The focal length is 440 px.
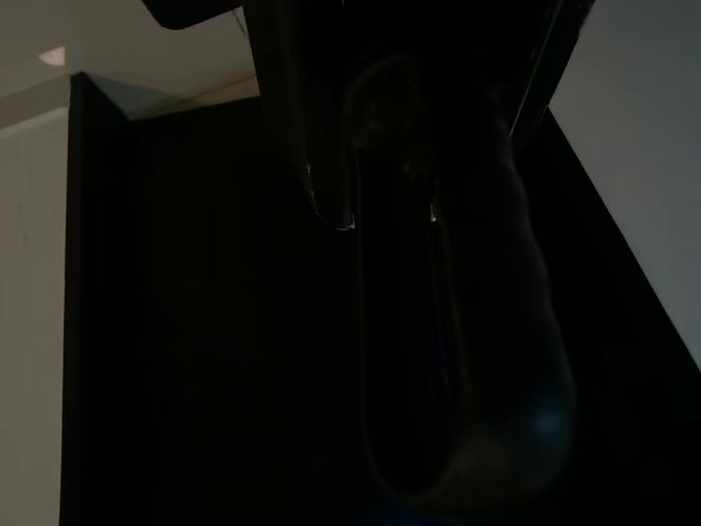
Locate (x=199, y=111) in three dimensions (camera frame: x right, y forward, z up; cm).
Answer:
(-28.2, 77.0, 28.5)

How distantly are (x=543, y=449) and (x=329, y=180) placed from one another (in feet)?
0.165

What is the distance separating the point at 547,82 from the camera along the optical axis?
0.067 metres

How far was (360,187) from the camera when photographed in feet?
0.205

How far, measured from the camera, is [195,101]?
31.72 inches

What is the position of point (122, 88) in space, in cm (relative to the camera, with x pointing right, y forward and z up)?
(-42.1, 76.3, 32.5)

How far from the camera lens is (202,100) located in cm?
80.5

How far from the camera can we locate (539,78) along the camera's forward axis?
65 millimetres

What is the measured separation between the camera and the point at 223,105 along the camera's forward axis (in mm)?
769

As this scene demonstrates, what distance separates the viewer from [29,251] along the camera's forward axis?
60.6 cm

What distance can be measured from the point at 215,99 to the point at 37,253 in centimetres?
40.2

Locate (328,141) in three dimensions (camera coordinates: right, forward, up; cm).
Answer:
(-0.4, 6.7, 2.0)

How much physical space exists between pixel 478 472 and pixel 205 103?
2.841 feet

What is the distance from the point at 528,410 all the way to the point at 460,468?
0.013 meters

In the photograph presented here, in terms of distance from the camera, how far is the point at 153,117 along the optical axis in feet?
2.546

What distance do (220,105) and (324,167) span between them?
0.789 metres

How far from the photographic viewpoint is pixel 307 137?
0.067 metres
